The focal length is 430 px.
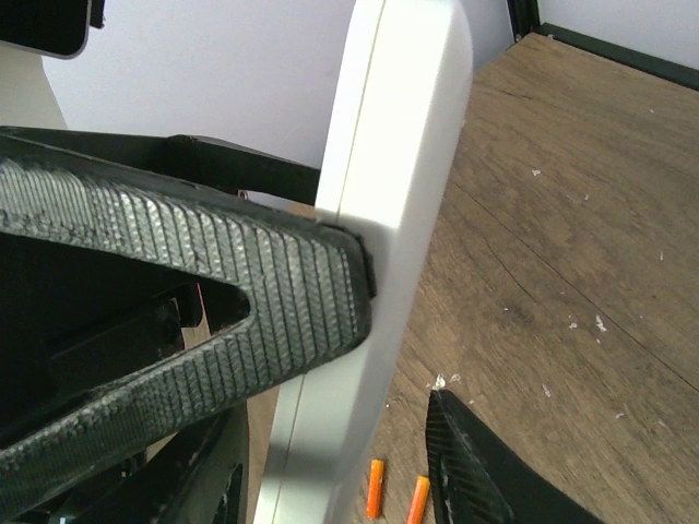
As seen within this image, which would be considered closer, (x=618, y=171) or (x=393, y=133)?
(x=393, y=133)

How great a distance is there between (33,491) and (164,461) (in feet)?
0.060

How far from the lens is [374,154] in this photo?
5.4 centimetres

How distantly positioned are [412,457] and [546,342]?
0.147m

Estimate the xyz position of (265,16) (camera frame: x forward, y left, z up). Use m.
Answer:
(0.515, 0.099, 0.299)

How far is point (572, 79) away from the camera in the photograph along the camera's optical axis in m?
0.505

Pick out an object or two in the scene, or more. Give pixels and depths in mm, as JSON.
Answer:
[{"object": "remote control", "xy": [394, 164], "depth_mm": 54}]

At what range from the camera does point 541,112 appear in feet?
1.636

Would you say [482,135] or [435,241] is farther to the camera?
[482,135]

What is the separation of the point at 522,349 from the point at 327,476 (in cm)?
33.1

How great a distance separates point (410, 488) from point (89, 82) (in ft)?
1.789

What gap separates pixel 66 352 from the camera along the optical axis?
3.73 inches

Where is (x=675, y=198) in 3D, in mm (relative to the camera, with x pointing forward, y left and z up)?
(370, -288, 56)

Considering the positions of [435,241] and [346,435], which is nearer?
[346,435]

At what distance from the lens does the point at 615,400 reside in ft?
1.012

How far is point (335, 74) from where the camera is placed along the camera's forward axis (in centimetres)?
59.0

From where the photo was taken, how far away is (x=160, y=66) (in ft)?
1.656

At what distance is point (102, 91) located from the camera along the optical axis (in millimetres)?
499
